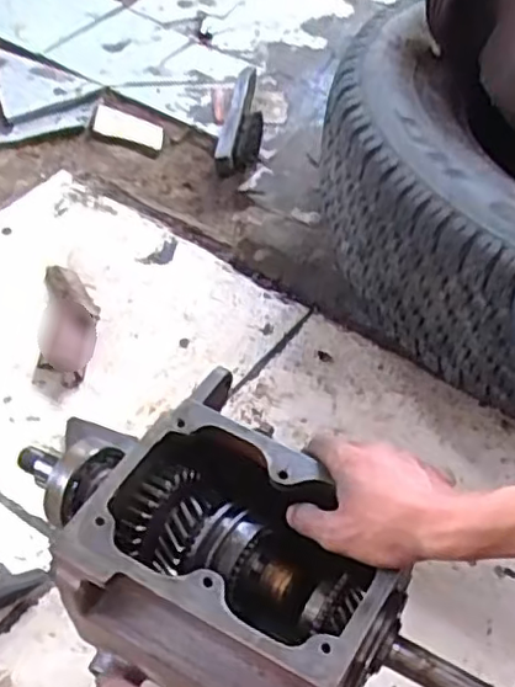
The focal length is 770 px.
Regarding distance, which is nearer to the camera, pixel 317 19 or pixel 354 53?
pixel 354 53

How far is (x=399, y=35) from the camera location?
96.9 centimetres

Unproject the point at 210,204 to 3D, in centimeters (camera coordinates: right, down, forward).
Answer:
(-5.9, -16.9, 102.7)

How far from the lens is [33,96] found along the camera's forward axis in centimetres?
113.6

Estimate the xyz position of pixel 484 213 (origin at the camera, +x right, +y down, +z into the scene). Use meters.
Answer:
(0.208, -0.114, 0.720)

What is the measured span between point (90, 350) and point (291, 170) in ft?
1.277

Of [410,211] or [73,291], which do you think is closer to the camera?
[410,211]

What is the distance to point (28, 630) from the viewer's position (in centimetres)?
65.1

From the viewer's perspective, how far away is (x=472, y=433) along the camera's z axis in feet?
2.661

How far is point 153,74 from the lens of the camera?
3.984 feet

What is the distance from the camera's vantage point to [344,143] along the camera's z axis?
2.776ft

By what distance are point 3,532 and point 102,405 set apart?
17.0 centimetres

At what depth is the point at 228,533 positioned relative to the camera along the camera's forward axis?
516mm

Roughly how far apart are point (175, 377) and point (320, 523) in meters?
0.404

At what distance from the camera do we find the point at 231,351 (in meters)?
0.881

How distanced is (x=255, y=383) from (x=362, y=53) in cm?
38.4

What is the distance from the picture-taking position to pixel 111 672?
0.518 meters

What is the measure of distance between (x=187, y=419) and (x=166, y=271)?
0.432m

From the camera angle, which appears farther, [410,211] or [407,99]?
[407,99]

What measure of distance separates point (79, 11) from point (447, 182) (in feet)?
2.618

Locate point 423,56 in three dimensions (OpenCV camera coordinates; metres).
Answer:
(0.198, -0.332, 0.974)

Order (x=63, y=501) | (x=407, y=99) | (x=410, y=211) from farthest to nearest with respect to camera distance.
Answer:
1. (x=407, y=99)
2. (x=410, y=211)
3. (x=63, y=501)

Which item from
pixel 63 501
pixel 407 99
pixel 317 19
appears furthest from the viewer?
pixel 317 19
